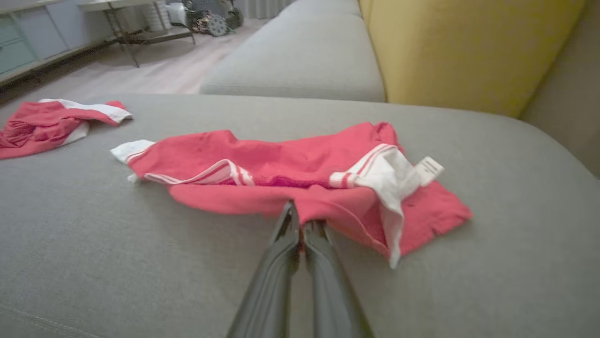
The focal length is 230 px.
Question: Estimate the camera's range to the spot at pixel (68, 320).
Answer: 221 mm

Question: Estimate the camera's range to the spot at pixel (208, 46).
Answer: 2175 mm

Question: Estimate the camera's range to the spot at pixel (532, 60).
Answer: 462 mm

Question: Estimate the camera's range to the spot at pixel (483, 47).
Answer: 462 mm

